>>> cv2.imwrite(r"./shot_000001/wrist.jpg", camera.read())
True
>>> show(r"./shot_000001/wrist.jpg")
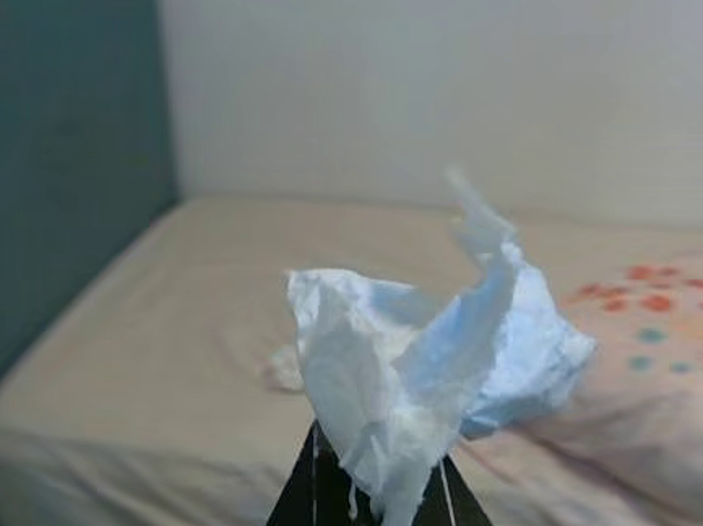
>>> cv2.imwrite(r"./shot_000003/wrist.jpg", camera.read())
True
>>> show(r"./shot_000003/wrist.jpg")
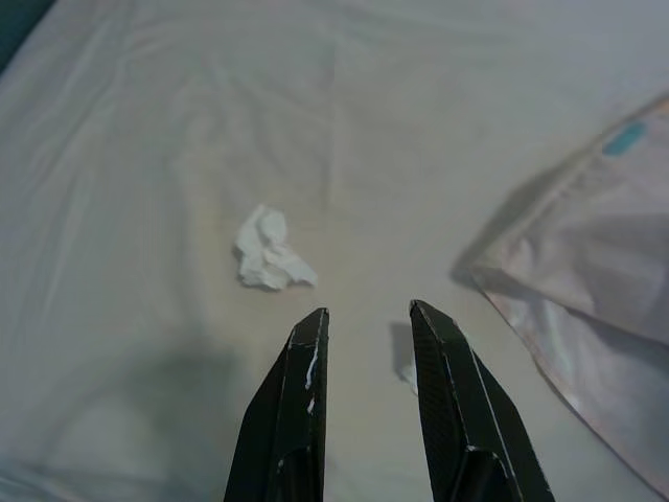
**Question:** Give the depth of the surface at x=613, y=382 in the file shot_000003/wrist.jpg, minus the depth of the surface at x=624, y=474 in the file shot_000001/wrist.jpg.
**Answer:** -14.8 in

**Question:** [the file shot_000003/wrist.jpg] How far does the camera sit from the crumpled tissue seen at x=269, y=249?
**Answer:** approx. 13.1 in

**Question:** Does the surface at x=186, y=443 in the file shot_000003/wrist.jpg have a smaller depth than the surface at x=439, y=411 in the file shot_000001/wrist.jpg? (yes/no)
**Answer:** no

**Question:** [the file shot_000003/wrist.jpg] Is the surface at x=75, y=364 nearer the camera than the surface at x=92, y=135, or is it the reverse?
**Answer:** the surface at x=75, y=364

